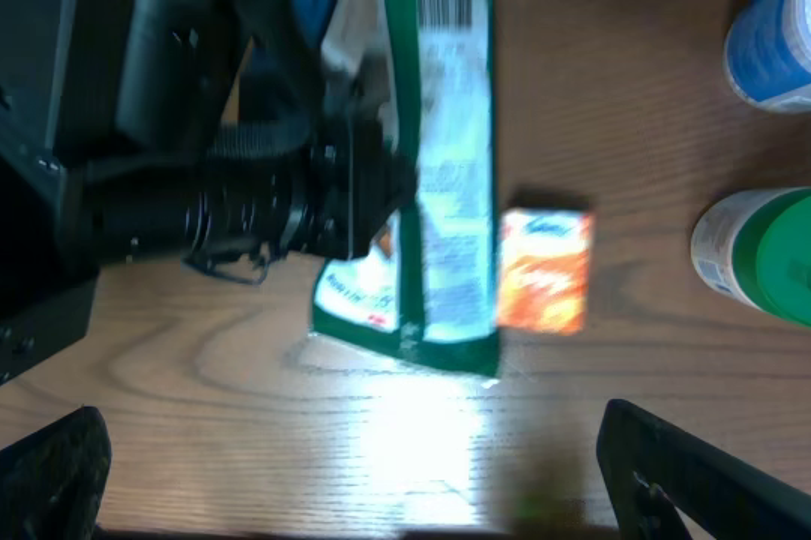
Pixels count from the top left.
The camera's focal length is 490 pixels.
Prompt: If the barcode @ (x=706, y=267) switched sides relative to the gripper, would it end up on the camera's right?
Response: no

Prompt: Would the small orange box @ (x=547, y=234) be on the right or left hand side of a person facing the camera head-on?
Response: left

